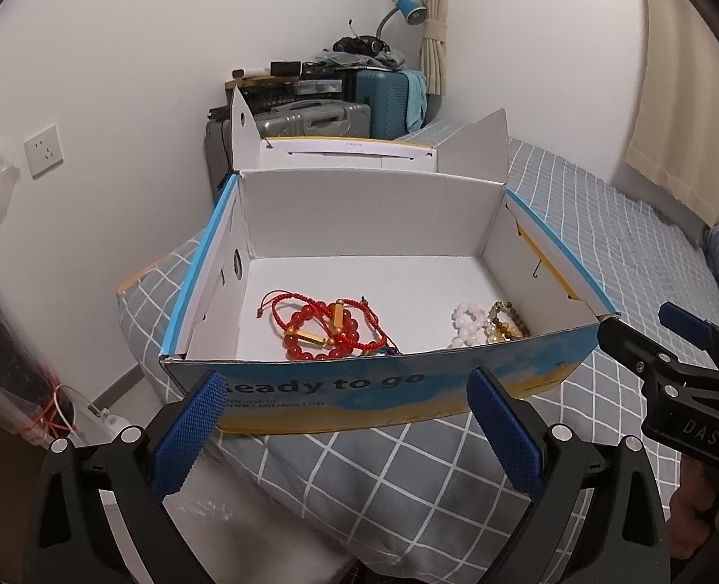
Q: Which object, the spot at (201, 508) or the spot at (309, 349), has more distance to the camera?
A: I think the spot at (201, 508).
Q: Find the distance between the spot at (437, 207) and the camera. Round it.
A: Looks like 0.36 m.
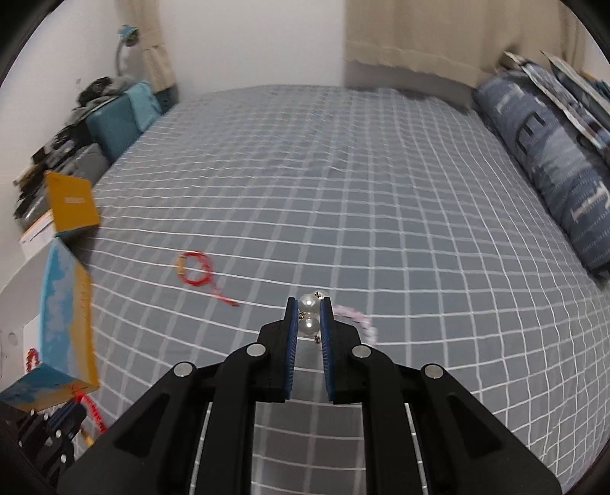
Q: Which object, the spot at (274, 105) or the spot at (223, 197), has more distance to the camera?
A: I think the spot at (274, 105).
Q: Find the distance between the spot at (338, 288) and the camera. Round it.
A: Looks like 0.30 m.
